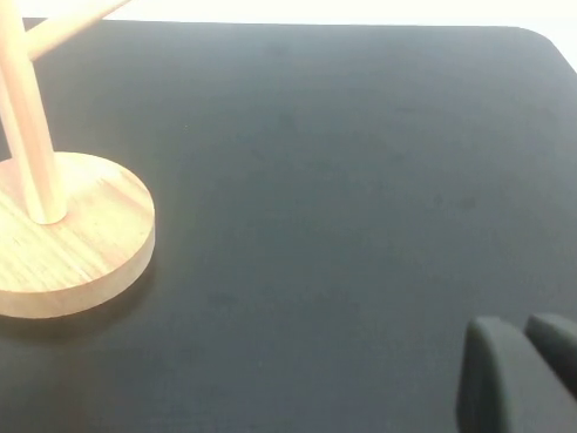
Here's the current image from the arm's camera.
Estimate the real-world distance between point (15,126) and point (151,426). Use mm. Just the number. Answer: 159
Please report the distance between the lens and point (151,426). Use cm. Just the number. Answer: 31.6
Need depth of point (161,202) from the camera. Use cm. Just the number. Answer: 43.9
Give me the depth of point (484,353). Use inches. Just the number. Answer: 4.1
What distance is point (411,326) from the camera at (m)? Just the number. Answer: 0.379
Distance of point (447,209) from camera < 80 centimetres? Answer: yes
